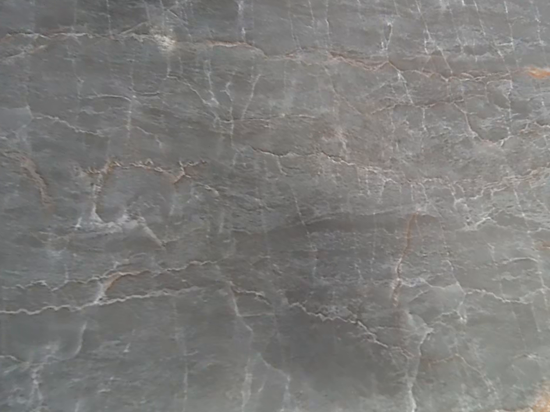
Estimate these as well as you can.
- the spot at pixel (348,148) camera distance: 194 millimetres.
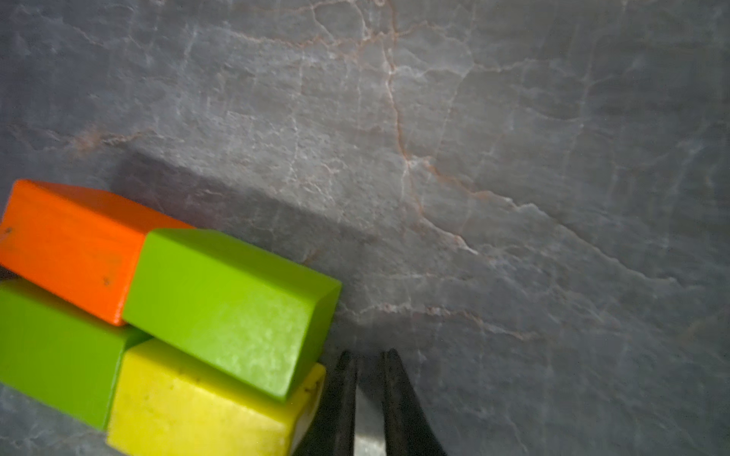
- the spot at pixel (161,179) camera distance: 118 millimetres.
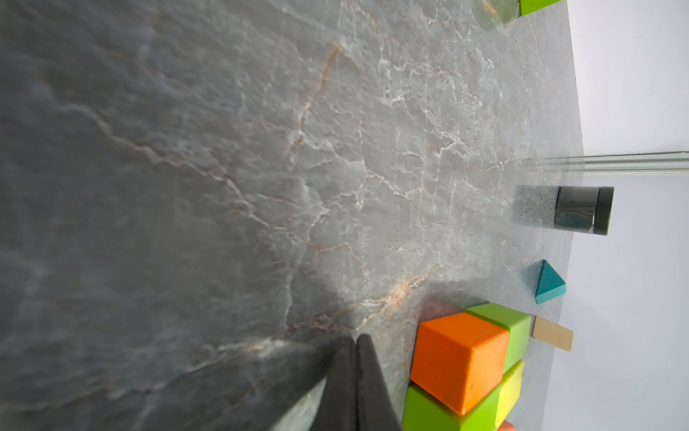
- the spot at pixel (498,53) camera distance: 173 millimetres.
